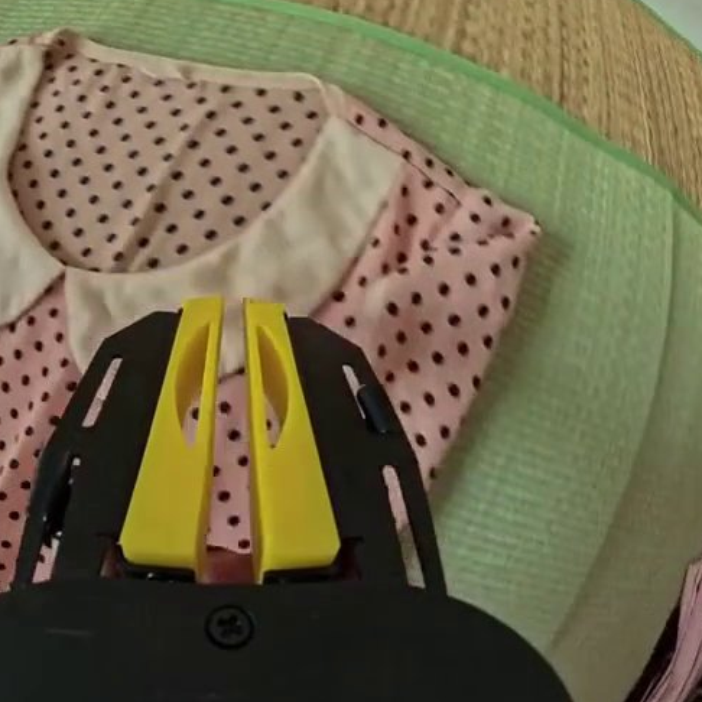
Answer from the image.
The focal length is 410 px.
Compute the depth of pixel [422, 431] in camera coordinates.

21.8 centimeters

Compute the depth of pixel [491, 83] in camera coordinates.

25.1 centimeters

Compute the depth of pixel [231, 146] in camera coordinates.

21.4 centimeters

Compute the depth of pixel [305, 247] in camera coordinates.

21.6 centimeters

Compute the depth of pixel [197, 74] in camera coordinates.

20.9 centimeters

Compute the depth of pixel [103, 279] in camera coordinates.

18.9 centimeters

